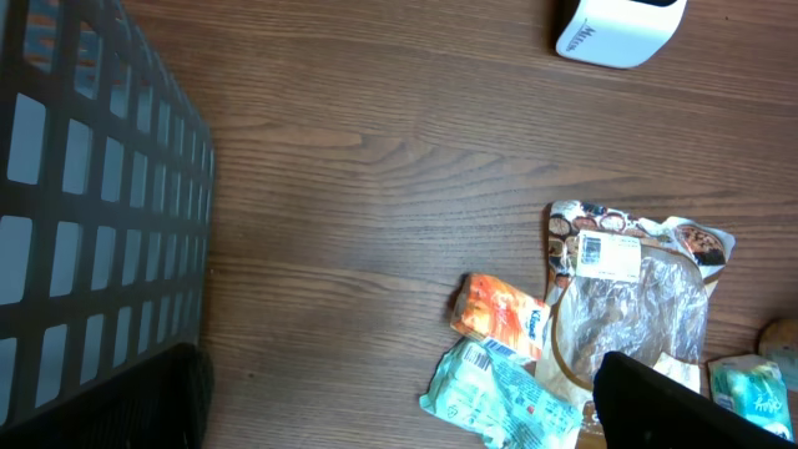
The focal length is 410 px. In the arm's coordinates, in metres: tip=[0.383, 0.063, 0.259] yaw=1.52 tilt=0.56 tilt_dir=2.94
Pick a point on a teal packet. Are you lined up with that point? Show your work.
Teal packet: pixel (486, 397)
Going straight down, the gripper lands at: (369, 292)
Offset right in the picture ~ 0.099 m
Offset up in the picture ~ -0.086 m
Picture right, in the arm's axes = (cos(yaw), sin(yaw)) = (cos(1.52), sin(1.52)) = (0.051, 0.999)
Picture up, in the arm's axes = (-sin(yaw), cos(yaw)) = (-0.999, 0.051)
Move = offset right * picture right + offset up * picture up = 0.099 * (0.051, 0.999) + (-0.086) * (-0.999, 0.051) = (0.091, 0.095) m
New position = tip + move = (0.383, 0.063) + (0.091, 0.095) = (0.474, 0.158) m
Distance to move = sqrt(0.091**2 + 0.095**2) = 0.132 m
Lined up (within 0.02 m)? 0.132 >= 0.02, so no
